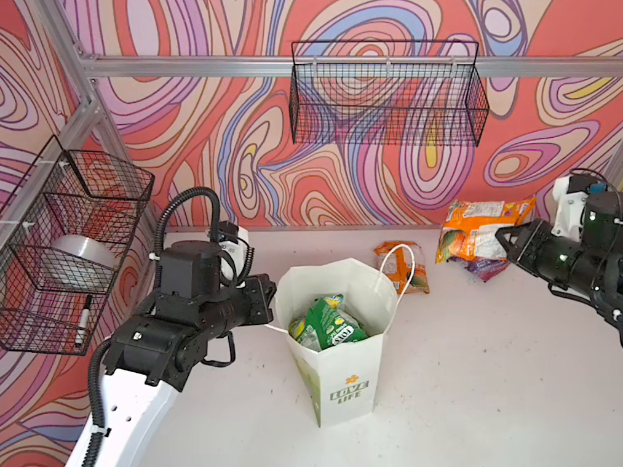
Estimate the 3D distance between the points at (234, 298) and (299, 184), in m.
0.633
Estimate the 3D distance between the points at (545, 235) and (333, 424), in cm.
54.4
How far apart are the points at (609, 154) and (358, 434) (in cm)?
90.4
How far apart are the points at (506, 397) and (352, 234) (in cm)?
59.0
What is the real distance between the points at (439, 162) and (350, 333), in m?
0.575
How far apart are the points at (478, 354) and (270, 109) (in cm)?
72.0
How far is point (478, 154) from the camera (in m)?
1.123
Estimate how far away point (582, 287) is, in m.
0.539
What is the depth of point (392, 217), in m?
1.271
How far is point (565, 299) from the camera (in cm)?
55.9
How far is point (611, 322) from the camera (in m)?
0.480
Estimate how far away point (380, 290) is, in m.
0.828
